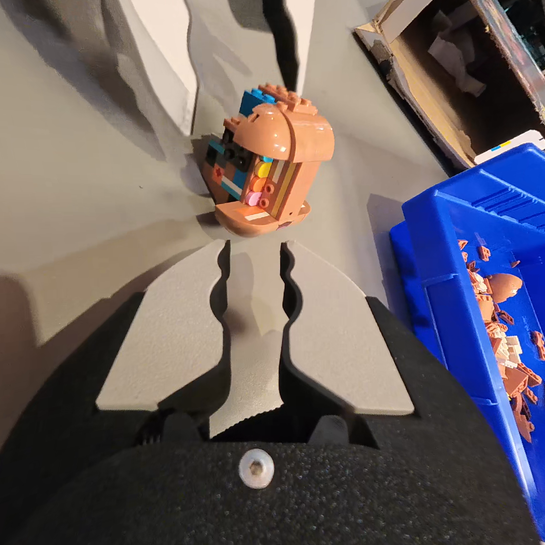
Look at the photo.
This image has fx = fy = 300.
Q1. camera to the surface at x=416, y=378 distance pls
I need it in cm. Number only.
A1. 7.3

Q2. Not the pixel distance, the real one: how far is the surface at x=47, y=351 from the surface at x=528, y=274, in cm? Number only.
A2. 49.8

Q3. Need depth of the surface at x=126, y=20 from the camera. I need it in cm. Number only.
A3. 9.9

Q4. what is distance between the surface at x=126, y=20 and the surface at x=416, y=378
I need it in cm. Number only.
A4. 14.5

